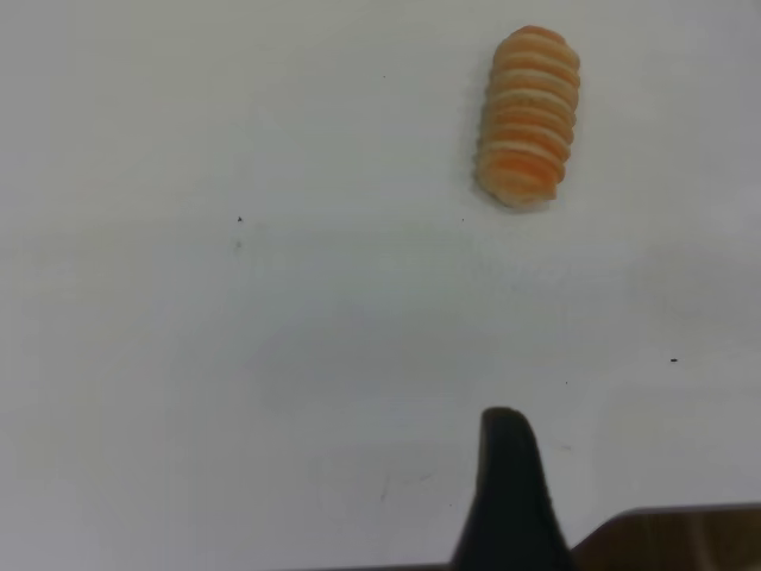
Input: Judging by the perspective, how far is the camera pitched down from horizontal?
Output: 63°
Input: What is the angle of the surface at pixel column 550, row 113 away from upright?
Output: 71°
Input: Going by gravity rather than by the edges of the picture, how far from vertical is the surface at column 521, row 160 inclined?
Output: 76°
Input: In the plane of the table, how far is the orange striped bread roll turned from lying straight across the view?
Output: 78°
